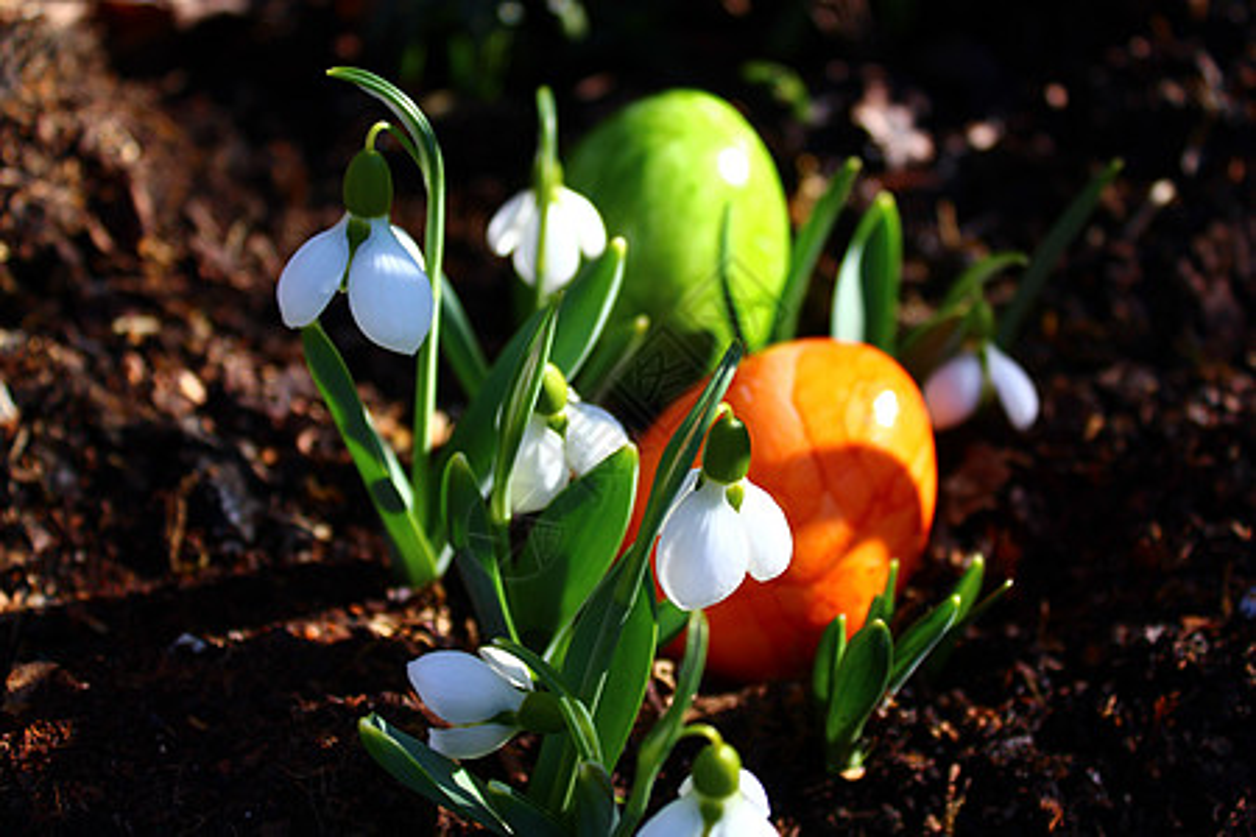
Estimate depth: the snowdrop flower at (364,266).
286mm

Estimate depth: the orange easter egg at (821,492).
336mm

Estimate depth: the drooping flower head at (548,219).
334mm

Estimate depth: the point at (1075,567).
377mm

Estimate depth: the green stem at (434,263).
313mm

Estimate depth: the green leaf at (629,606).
291mm

